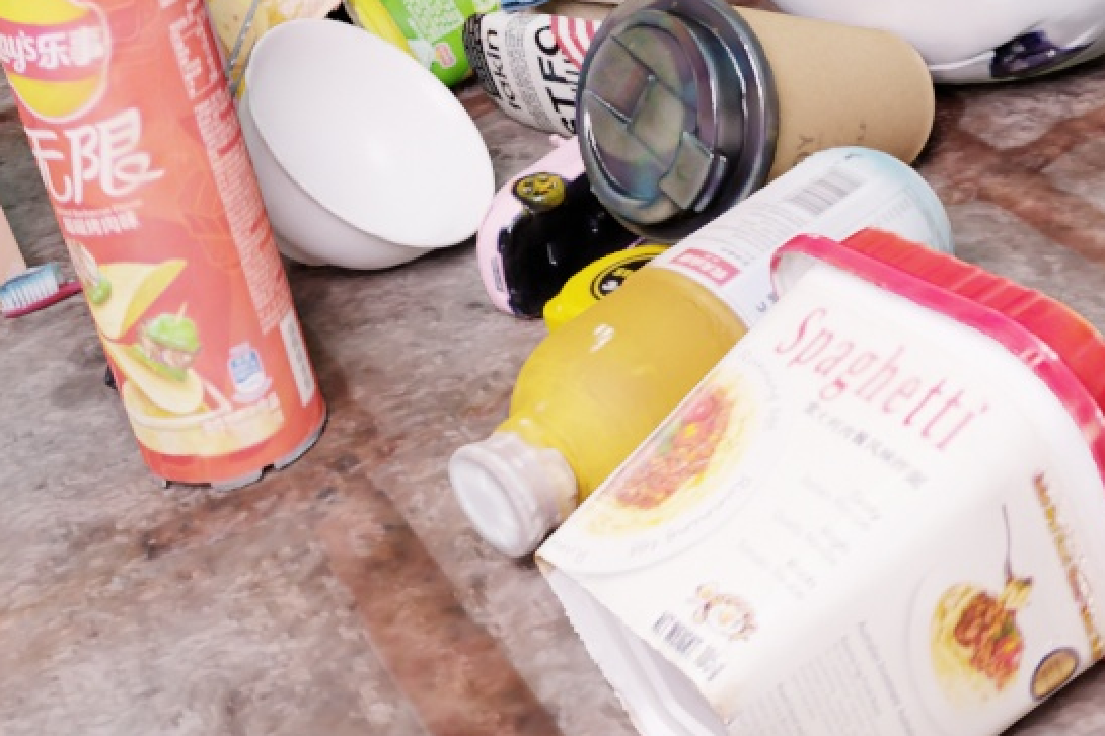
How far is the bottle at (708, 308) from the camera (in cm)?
59.3
